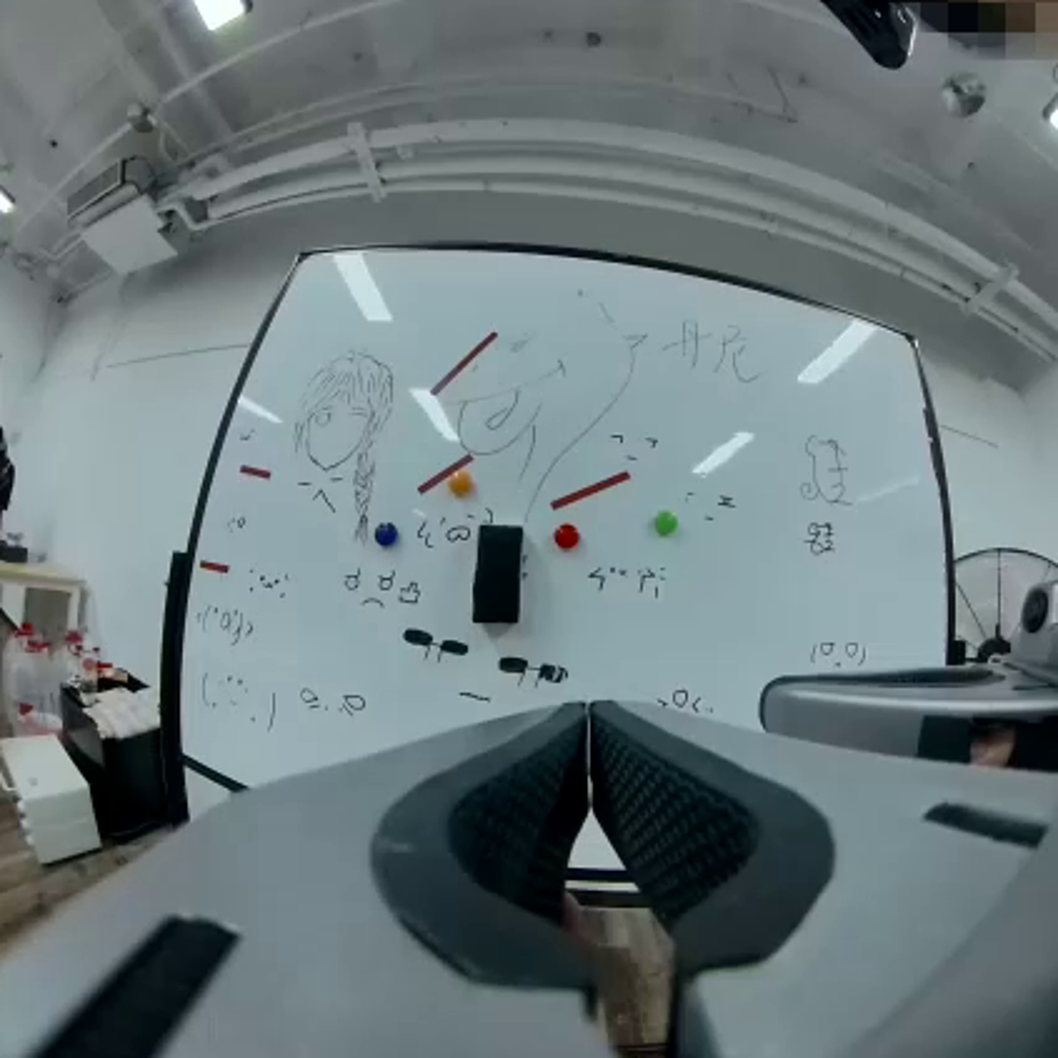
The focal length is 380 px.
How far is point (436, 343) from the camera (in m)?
0.50
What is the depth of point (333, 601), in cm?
42.3
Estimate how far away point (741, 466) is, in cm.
48.5
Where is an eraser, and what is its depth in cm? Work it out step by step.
Location: (498, 576)
Endpoints: (497, 526), (497, 624)
Apparent size = 624 - 526 = 98 px
Real size ≈ 10.9 cm
Depth = focal length × real size / apparent size = 380 × 10.9 / 98 = 42.3 cm
